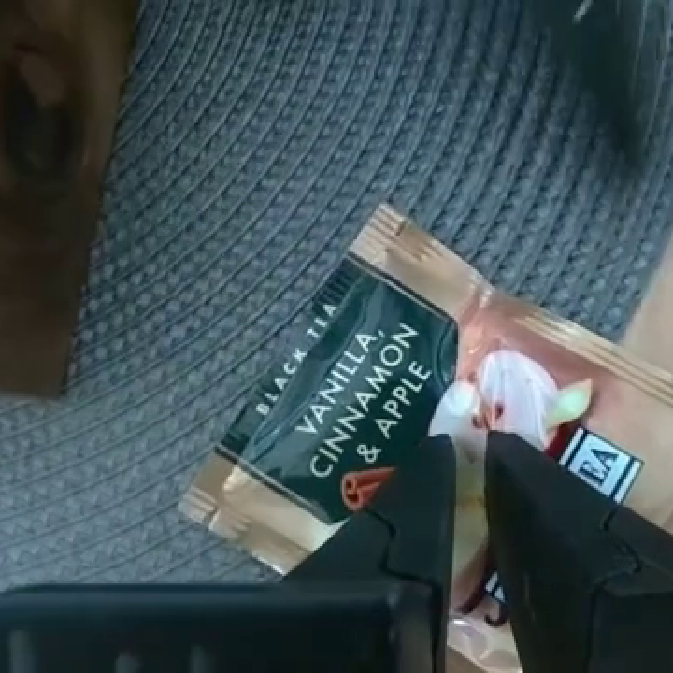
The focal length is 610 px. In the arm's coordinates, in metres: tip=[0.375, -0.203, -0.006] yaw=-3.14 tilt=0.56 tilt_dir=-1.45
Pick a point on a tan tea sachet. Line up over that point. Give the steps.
Tan tea sachet: at (429, 356)
Spot straight below the gripper: (462, 449)
Offset right in the picture ≈ -0.007 m
Offset up in the picture ≈ 0.019 m
Picture right, in the arm's axes = (cos(yaw), sin(yaw)) = (cos(-3.14), sin(-3.14)) = (-1.000, -0.002)
Picture up, in the arm's axes = (-sin(yaw), cos(yaw)) = (0.002, -1.000)
Move = offset right × picture right + offset up × picture up = -0.007 × (-1.000, -0.002) + 0.019 × (0.002, -1.000) = (0.007, -0.019) m
New position = tip + move = (0.375, -0.203) + (0.007, -0.019) = (0.382, -0.222) m
Distance to move = √(0.007² + (-0.019)²) = 0.02025 m
Lined up before moving (within 0.02 m)? 0.02025 ≥ 0.02, so no
